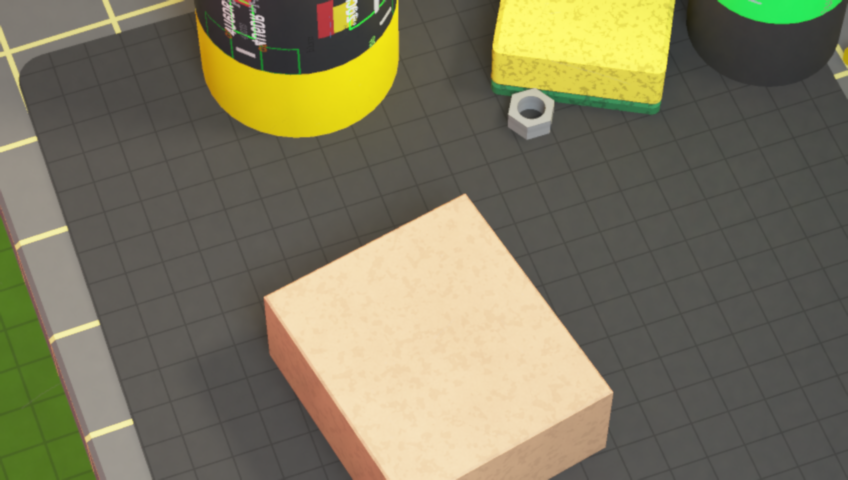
What distance separates the box seen at x=437, y=359 from the camera?
[A] 49 cm [B] 82 cm
[B] 82 cm
The point at x=367, y=277 is how far from the camera?
[A] 84 cm [B] 360 cm [C] 40 cm [D] 173 cm
[A] 84 cm
From the camera, how far is the point at x=232, y=213?
[A] 90 cm [B] 45 cm
[A] 90 cm
How far away does the nut seen at x=535, y=103 sit from the point where this was shot?
[A] 57 cm [B] 92 cm
[B] 92 cm
distance from camera to the point at x=562, y=48?
[A] 21 cm [B] 10 cm [C] 90 cm [D] 44 cm
[C] 90 cm
What distance is the point at x=367, y=323 from the camera at?
[A] 83 cm [B] 54 cm
[A] 83 cm
